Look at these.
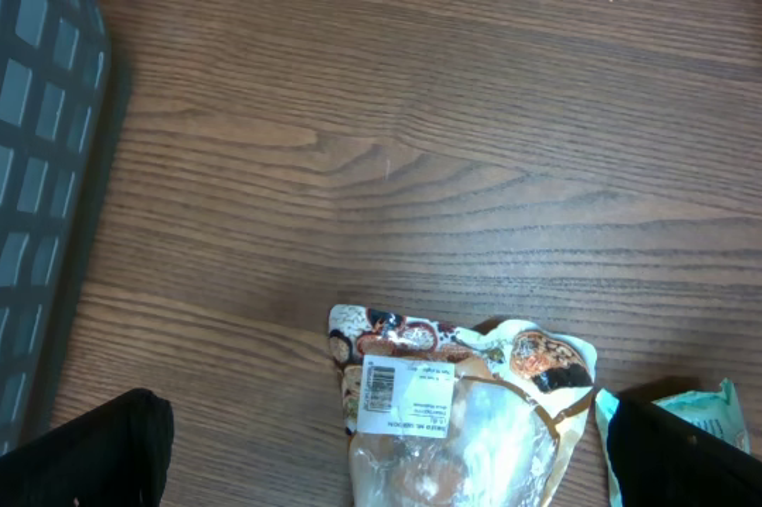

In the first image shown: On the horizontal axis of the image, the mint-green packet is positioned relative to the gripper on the right.
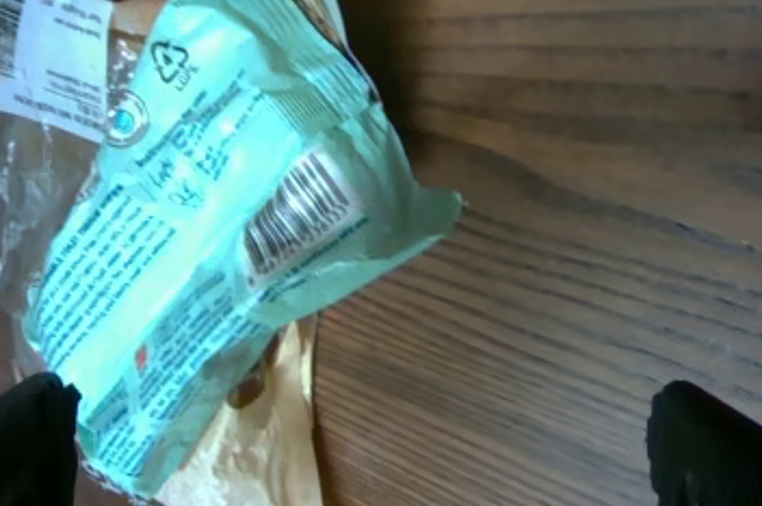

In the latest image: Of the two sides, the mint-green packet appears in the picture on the left.
